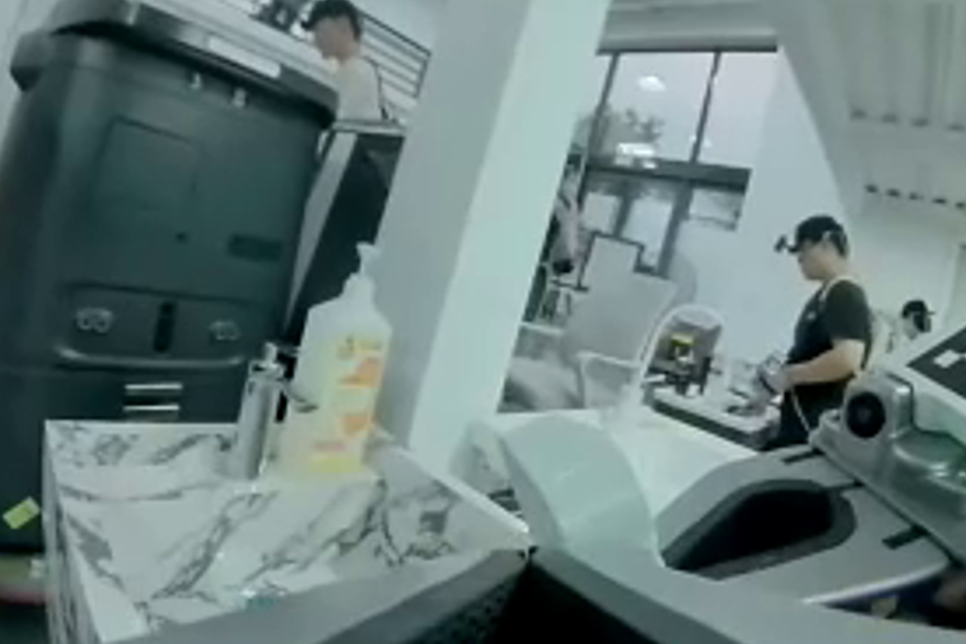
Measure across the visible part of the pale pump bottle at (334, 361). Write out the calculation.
Physical size ≈ 10.9 cm
Edge pixels: (298, 354), (384, 371)
Size in the image = √((384 − 298)² + (371 − 354)²) = 88 px
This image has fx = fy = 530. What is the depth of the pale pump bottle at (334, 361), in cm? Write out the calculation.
Depth = focal length × physical size ÷ size in the image = 530 × 10.9 ÷ 88 = 65.6 cm
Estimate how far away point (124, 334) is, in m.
0.725
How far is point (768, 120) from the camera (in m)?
5.468
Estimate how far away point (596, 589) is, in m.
0.083
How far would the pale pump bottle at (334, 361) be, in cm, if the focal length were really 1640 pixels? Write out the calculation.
Depth = focal length × physical size ÷ size in the image = 1640 × 10.9 ÷ 88 = 203.1 cm
